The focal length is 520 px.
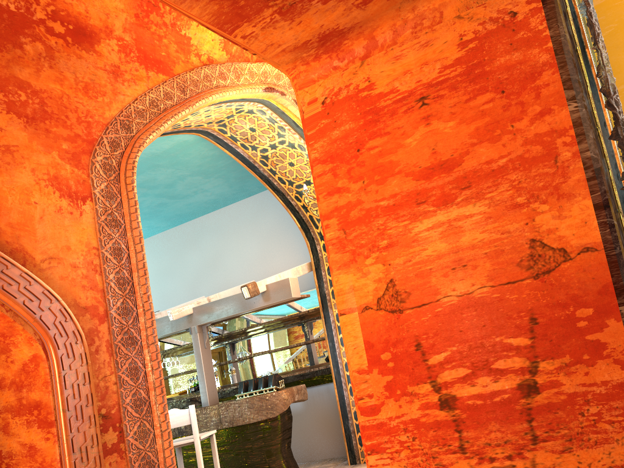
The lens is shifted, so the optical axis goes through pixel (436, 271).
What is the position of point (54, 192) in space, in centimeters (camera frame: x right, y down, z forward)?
(-243, -49, 328)

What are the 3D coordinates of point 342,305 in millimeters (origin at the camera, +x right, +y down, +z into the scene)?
(-383, 140, 2117)

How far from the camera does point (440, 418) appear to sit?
6.33 ft

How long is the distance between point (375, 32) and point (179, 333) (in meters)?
6.71

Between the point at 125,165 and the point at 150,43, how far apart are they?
1.24m

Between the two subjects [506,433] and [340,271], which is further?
[340,271]

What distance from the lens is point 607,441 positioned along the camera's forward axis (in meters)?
1.70

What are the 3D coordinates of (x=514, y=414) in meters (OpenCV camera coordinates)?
(0.28, 0.50, 1.82)

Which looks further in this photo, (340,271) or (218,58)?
(218,58)

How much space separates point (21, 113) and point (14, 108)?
38 millimetres

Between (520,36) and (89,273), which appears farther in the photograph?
(89,273)

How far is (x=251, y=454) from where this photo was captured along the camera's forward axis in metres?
6.65

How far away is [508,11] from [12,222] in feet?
9.93

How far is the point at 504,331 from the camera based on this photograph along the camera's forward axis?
1.84 metres

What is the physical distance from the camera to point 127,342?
346cm

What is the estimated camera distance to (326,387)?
8.04m

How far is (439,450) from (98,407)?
247 centimetres

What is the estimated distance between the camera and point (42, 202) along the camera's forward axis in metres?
3.20

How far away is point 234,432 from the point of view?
6687mm

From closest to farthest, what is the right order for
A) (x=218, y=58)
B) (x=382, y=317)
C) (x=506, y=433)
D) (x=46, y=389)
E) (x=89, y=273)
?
(x=506, y=433)
(x=382, y=317)
(x=46, y=389)
(x=89, y=273)
(x=218, y=58)

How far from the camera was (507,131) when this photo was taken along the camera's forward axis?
1.86 meters

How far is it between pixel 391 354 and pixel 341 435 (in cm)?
639

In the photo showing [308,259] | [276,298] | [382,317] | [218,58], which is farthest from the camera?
[308,259]
